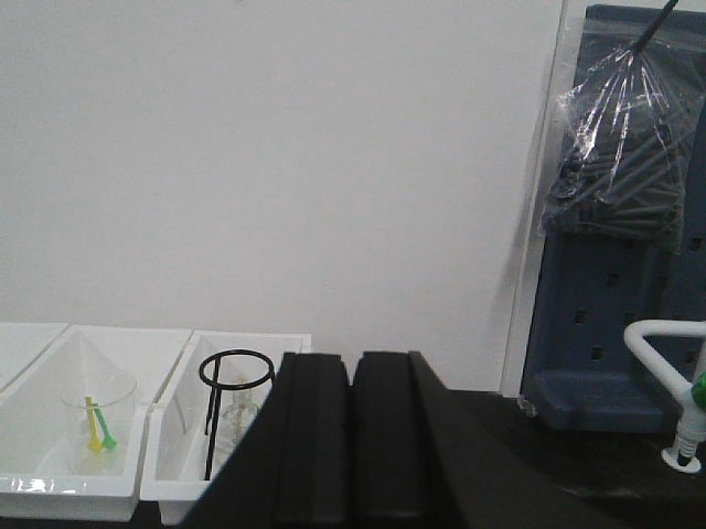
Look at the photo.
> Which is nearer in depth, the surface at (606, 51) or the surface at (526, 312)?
The surface at (606, 51).
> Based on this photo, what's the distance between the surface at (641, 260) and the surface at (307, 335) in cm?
Approx. 46.1 cm.
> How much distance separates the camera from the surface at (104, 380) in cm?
Approx. 71.3 cm.
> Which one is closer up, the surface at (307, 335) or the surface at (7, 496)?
The surface at (7, 496).
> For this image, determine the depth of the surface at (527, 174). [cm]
Approx. 73.9 cm.
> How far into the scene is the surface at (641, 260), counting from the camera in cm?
Approx. 74.7 cm.
